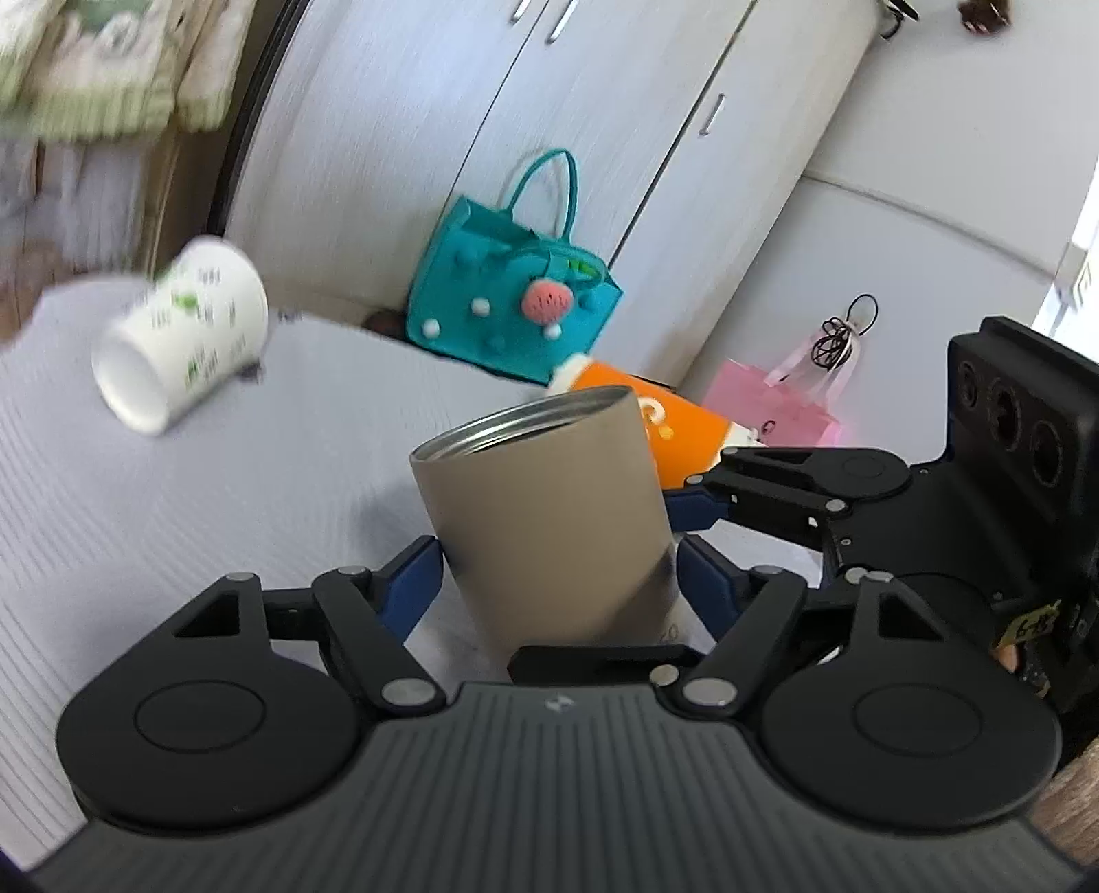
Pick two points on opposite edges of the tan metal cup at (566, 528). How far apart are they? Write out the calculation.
Real size ~ 6.3 cm
Edge pixels: (447, 560), (663, 504)
Apparent size = sqrt((663 - 447)**2 + (560 - 504)**2) = 223 px
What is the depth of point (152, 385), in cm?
16.4
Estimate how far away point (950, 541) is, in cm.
12.7
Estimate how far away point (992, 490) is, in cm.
12.5
